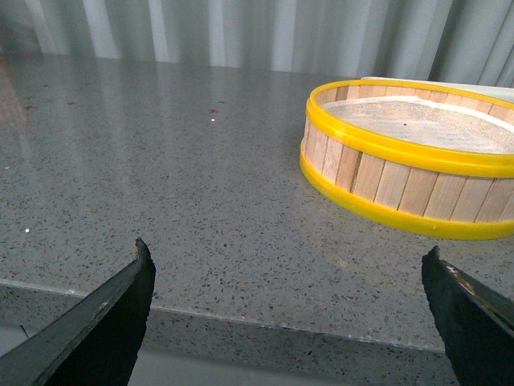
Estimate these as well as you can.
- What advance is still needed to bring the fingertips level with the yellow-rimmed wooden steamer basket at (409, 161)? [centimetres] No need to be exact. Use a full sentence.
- The approach-axis offset between the TCP and the yellow-rimmed wooden steamer basket at (409, 161) is 12 cm.
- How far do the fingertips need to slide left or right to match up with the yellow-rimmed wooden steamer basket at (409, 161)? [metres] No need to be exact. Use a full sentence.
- The left/right gap between the gripper fingers and the yellow-rimmed wooden steamer basket at (409, 161) measures 0.09 m right.
